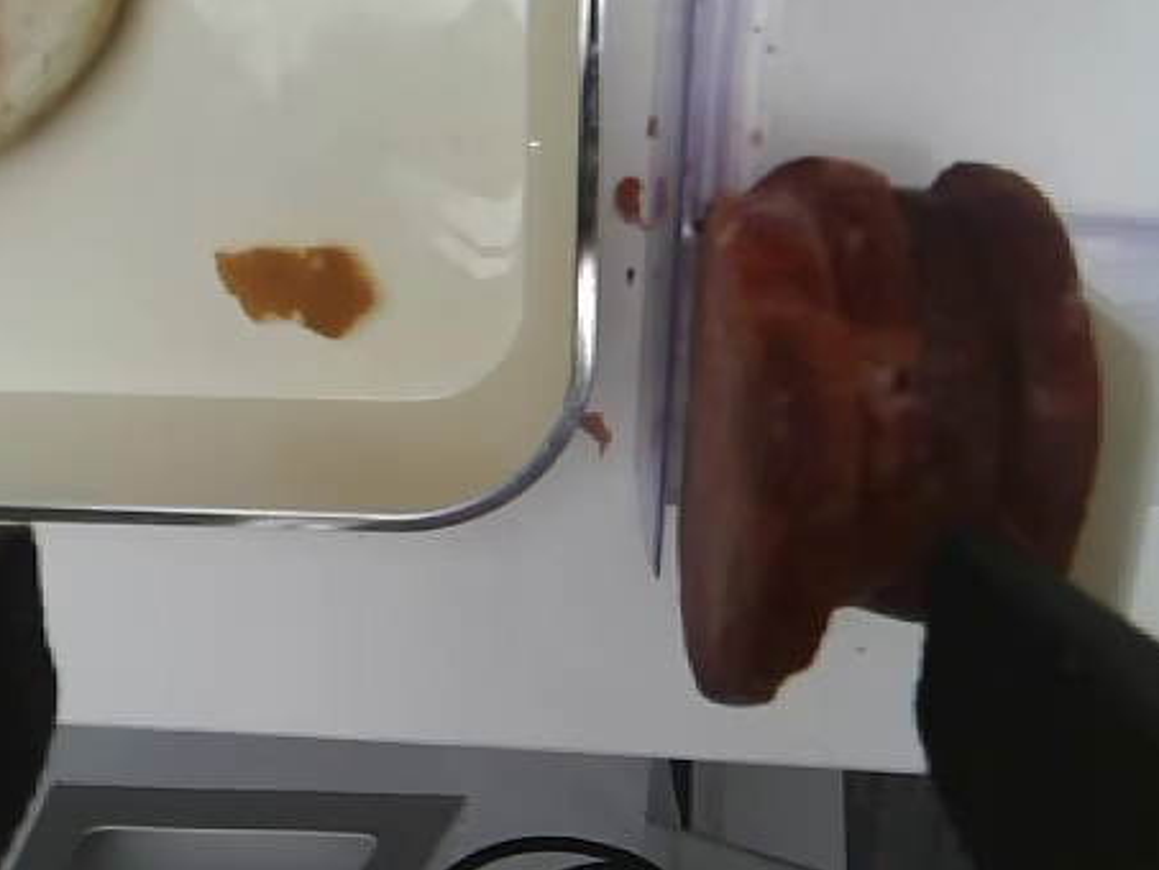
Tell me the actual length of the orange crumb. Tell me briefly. Around 2.4 cm, longest side.
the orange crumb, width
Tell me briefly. Probably around 1.2 cm.
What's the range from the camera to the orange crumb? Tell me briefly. 20.4 cm or so.
